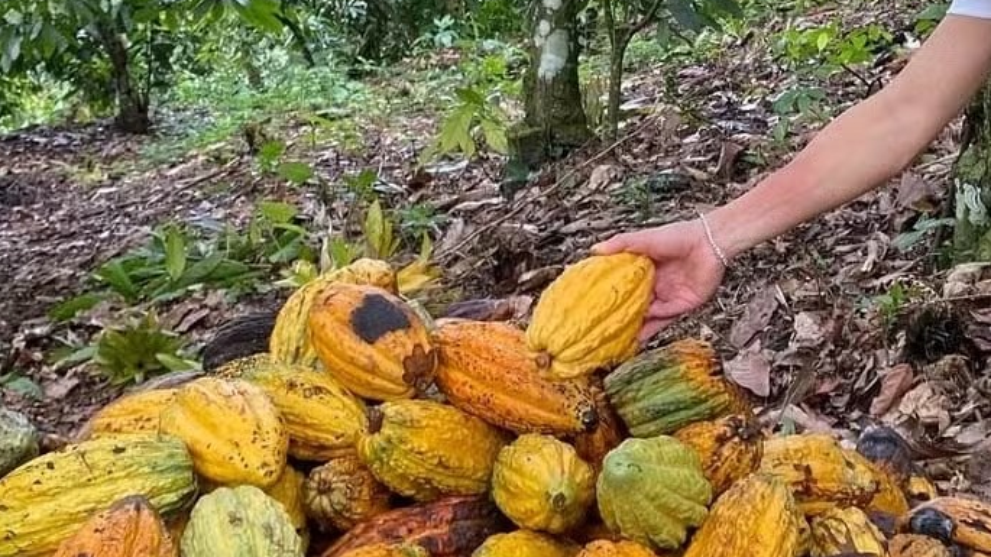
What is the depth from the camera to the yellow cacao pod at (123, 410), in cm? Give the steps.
Edges: (81, 436), (177, 387)
Physical size across the line of sight ≈ 13.1 cm
Apparent size = √((177 − 81)² + (436 − 387)²) = 108 px
Focal length ≈ 1310 px
Depth = focal length × physical size / apparent size = 1310 × 13.1 / 108 = 158.9 cm
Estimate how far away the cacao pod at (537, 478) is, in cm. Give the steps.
Edges: (490, 484), (596, 484)
Physical size across the line of sight ≈ 12.0 cm
Apparent size = 596 − 490 = 106 px
Depth = focal length × physical size / apparent size = 1310 × 12.0 / 106 = 148.3 cm
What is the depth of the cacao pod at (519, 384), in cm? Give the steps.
Edges: (432, 339), (598, 420)
Physical size across the line of sight ≈ 22.3 cm
Apparent size = √((598 − 432)² + (420 − 339)²) = 185 px
Depth = focal length × physical size / apparent size = 1310 × 22.3 / 185 = 157.9 cm
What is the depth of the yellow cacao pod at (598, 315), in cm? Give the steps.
Edges: (531, 314), (647, 314)
Physical size across the line of sight ≈ 15.1 cm
Apparent size = 647 − 531 = 116 px
Depth = focal length × physical size / apparent size = 1310 × 15.1 / 116 = 170.5 cm
